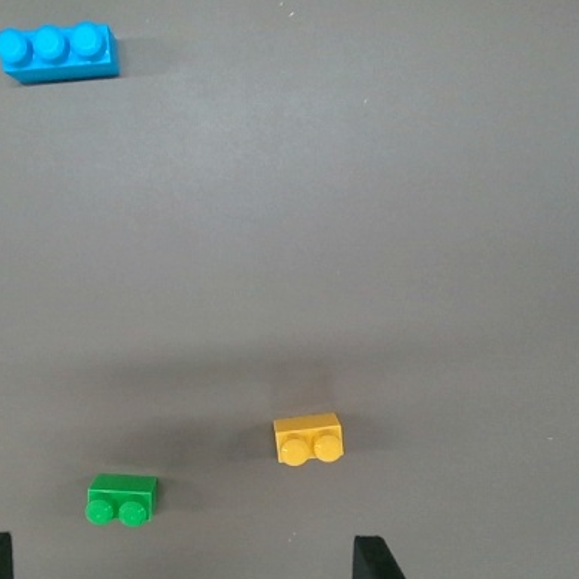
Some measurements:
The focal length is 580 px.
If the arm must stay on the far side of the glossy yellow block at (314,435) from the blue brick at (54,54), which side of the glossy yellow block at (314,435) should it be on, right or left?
right
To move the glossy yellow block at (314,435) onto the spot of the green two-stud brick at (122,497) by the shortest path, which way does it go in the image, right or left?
left
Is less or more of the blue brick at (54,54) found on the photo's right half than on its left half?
less
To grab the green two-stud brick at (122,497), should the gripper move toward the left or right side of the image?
left
